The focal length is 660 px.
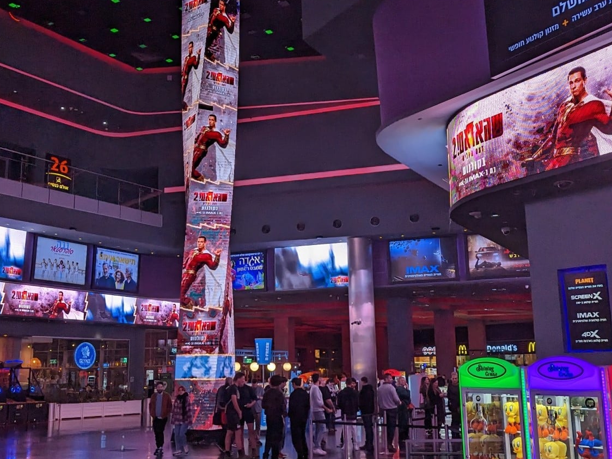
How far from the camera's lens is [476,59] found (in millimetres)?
7881

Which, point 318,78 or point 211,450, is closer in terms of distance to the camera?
point 211,450

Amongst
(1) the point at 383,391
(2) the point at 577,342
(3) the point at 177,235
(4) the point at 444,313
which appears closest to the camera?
(2) the point at 577,342

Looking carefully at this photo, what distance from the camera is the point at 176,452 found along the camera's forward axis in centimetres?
1291

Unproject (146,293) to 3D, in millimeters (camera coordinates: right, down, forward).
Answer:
(-6079, 2425, 24944)

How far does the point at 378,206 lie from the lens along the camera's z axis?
22112mm

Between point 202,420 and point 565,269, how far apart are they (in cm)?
988

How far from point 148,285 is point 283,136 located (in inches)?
305

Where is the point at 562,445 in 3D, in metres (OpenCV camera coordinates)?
(2.31, 1.94, 6.07)

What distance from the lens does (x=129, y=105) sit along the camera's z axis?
22.8 m

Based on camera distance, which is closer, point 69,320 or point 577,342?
point 577,342

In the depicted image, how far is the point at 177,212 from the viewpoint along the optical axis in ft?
79.6

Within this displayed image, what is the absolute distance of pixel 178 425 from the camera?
12.7 meters

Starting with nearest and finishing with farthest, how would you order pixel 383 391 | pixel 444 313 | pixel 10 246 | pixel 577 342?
pixel 577 342 → pixel 383 391 → pixel 10 246 → pixel 444 313

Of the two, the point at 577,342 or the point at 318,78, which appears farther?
the point at 318,78

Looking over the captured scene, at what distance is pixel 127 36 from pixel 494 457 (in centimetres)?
1777

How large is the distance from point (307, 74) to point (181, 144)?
5977 millimetres

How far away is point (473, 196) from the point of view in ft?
26.6

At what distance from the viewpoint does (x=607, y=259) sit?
719 centimetres

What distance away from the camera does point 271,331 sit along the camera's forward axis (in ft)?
131

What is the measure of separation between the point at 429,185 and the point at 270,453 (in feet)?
38.0

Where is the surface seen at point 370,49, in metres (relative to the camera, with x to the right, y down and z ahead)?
(1.05, -2.94, 10.84)

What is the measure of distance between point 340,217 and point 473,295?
20.3 feet
